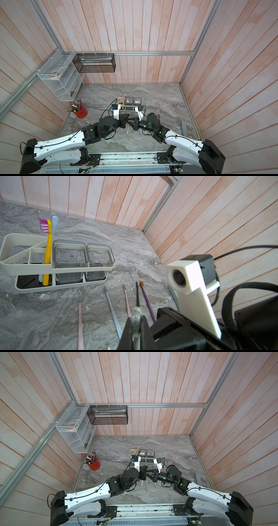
the toothbrush holder at <30, 267> left-right relation to gripper = left
measured depth of the yellow toothbrush at <48, 248> (cm) = 20.4
axial distance tip to the toothbrush holder at <30, 267> (cm) = 10.7
the pale blue toothbrush at <54, 221> offset from gripper (L/R) (cm) = 15.7 left
the yellow toothbrush at <48, 248> lateral side = left
the pale blue toothbrush at <54, 221> distance from viewpoint (cm) = 18.7
tool-frame up/down offset to the yellow toothbrush at <48, 248> (cm) = 2.5 up
EE-frame vertical error the pale blue toothbrush at <54, 221> (cm) = 7.4 up
